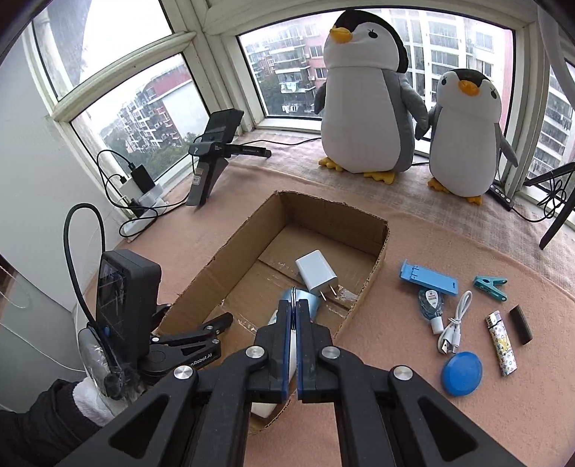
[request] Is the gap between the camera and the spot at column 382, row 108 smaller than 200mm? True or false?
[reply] false
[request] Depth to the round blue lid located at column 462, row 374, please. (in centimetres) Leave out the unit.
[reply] 15
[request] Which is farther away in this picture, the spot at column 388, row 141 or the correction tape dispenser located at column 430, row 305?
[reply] spot at column 388, row 141
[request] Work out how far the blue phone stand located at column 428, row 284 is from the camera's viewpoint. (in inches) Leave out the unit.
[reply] 9
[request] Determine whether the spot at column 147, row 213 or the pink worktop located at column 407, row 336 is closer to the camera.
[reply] pink worktop located at column 407, row 336
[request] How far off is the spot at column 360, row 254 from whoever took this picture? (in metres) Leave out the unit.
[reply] 0.29
